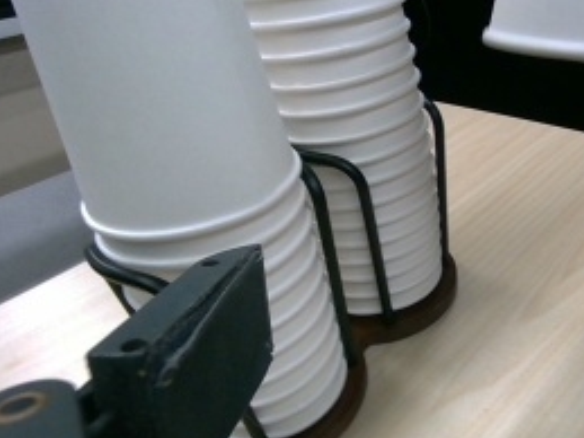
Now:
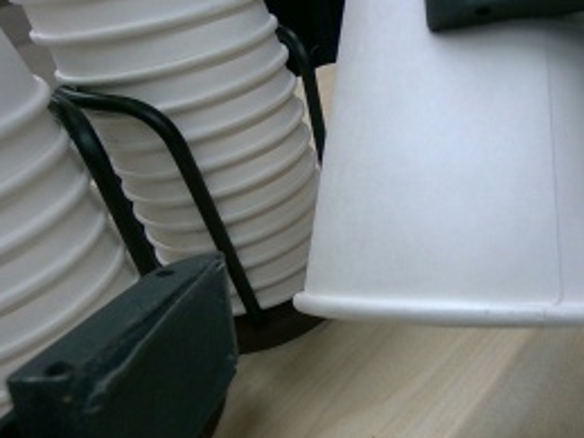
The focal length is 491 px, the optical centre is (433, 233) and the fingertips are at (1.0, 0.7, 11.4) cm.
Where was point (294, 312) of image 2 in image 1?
[415, 313]
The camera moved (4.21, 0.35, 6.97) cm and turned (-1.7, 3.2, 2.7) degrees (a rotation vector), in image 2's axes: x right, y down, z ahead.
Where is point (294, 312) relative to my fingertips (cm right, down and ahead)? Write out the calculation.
Match in image 1: (415, 313)
Lens distortion: small
Without the rotation = (415, 313) rotated by (1.7, -3.2, -2.7) degrees = (391, 300)
Disparity in x = 391 − 294 = 97 px
Pixels from centre = 391 − 433 = -42 px
Depth = (focal length × move right − pixels from centre × move ahead) / disparity = (491 × 4.21 − (-42) × 6.97) / 97 = (2067.11 − (-292.74)) / 97 = 2359.85 / 97 = 24.3 cm
Right of the camera = (x − centre x) × depth / focal length = (294 − 433) × 24.3 / 491 = -6.9 cm
Down from the camera = (y − centre y) × depth / focal length = (312 − 233) × 24.3 / 491 = 3.9 cm
Offset = (right, down, depth) − fingertips = (-6.9, 3.9, 24.3) − (1.0, 0.7, 11.4) = (-7.9, 3.2, 12.9) cm
Between the fingers? no
